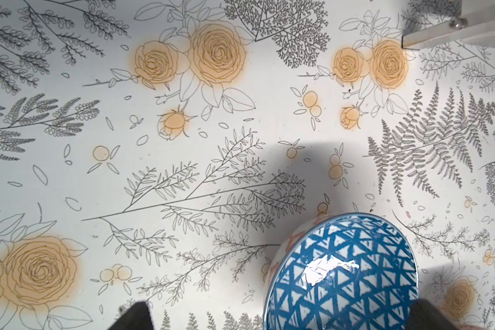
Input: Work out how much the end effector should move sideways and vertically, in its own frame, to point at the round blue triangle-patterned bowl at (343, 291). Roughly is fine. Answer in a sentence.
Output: Move the gripper 6 centimetres to the right and 13 centimetres down.
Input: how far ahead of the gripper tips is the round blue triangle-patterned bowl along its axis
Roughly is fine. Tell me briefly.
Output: 11 centimetres from the fingertips.
